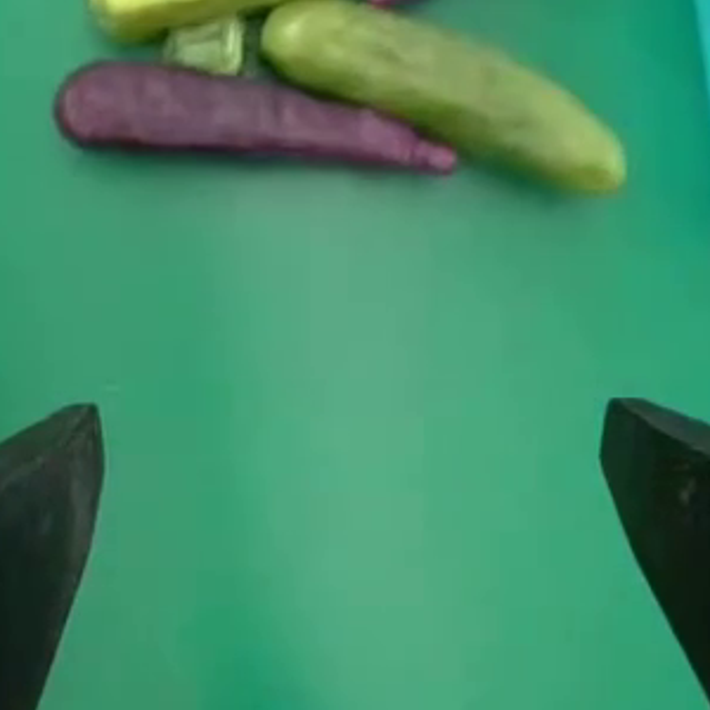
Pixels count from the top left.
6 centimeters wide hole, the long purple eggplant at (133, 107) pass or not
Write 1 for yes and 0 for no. 1
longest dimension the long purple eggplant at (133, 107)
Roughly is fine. 14 centimeters.
